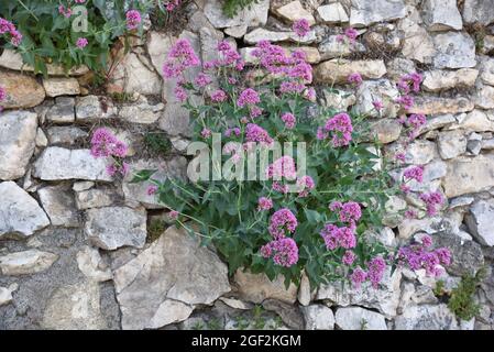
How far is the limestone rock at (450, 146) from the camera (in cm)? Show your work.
Endpoints: (437, 143), (466, 143)
True span ≈ 18.7 cm
Span in pixels = 466 - 437 = 29 px
Focal length ≈ 550 px
Distance = focal length * true span / span in pixels = 550 * 18.7 / 29 = 354.7 cm
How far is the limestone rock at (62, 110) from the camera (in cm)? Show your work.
Endpoints: (45, 113), (75, 113)
True span ≈ 15.1 cm
Span in pixels = 75 - 45 = 30 px
Distance = focal length * true span / span in pixels = 550 * 15.1 / 30 = 276.8 cm
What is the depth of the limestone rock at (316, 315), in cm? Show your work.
Endpoints: (303, 317), (334, 317)
True span ≈ 16.9 cm
Span in pixels = 334 - 303 = 31 px
Distance = focal length * true span / span in pixels = 550 * 16.9 / 31 = 299.8 cm
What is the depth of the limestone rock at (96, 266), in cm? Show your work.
Endpoints: (82, 246), (105, 281)
True span ≈ 21.2 cm
Span in pixels = sqrt((105 - 82)^2 + (281 - 246)^2) = 42 px
Distance = focal length * true span / span in pixels = 550 * 21.2 / 42 = 277.6 cm
